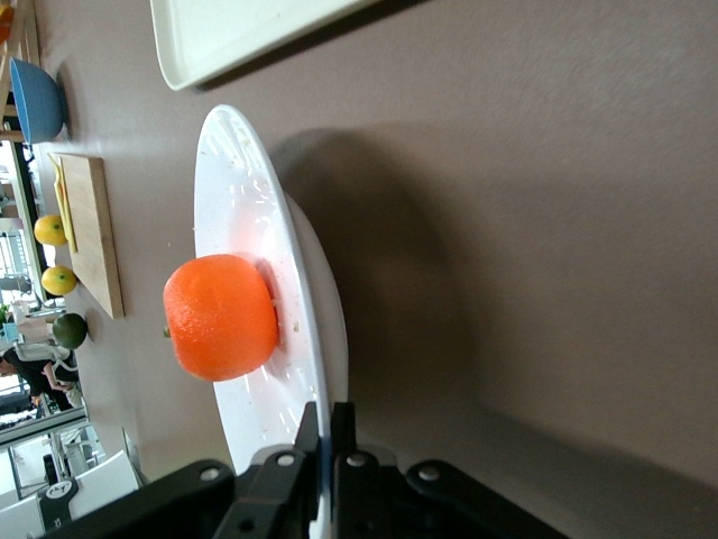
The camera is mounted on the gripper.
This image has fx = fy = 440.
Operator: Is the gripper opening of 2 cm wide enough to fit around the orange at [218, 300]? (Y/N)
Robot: N.
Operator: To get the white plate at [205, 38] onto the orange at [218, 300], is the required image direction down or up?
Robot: down
